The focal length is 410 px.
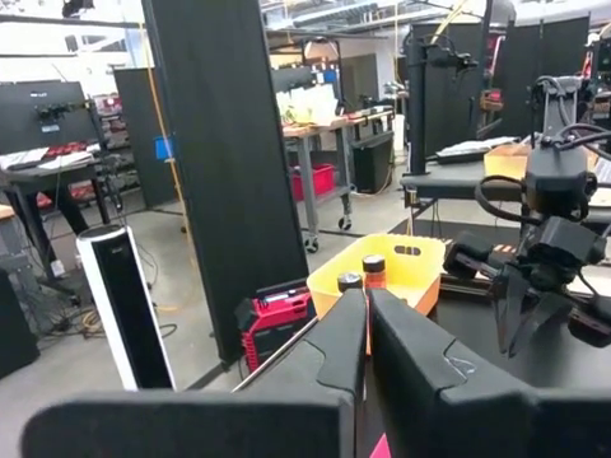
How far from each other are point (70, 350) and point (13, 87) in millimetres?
1723

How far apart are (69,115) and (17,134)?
0.366 m

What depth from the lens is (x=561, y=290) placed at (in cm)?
41.7

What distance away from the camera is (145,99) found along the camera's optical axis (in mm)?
4609

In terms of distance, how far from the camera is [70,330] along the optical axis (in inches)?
109.60

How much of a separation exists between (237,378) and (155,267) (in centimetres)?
184.7

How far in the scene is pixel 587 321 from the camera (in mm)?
412

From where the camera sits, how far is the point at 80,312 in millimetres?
2934

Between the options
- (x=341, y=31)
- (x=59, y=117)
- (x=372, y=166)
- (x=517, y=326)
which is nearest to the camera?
(x=517, y=326)

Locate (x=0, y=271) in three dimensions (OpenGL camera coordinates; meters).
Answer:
(-1.668, -0.234, -2.339)

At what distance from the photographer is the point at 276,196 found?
2047 mm

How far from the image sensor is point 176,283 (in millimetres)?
3186

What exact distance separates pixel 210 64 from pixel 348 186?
2096 mm

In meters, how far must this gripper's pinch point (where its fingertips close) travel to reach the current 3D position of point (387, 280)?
0.804

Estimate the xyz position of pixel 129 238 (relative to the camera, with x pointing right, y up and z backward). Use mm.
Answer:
(-574, -31, -1381)

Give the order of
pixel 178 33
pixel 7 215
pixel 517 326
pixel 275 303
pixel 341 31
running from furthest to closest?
pixel 341 31, pixel 7 215, pixel 275 303, pixel 178 33, pixel 517 326

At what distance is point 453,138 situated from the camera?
1366mm

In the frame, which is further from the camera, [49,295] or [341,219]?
[341,219]

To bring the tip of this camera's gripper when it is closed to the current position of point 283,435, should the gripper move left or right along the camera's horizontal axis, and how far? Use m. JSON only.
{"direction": "left", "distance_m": 0.019}

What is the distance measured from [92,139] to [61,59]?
2.455 meters

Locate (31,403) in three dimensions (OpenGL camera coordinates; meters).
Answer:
(-1.364, -0.873, -2.110)

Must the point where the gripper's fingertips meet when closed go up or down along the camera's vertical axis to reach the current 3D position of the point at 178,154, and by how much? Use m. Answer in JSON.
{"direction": "up", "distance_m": 0.322}

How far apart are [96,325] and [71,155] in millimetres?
1193

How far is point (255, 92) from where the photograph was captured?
1875 millimetres

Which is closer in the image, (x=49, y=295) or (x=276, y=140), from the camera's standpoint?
(x=276, y=140)

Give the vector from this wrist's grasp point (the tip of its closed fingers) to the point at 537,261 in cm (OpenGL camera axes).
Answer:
(23.1, -1.4, -31.4)

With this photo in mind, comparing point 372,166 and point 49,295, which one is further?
point 372,166
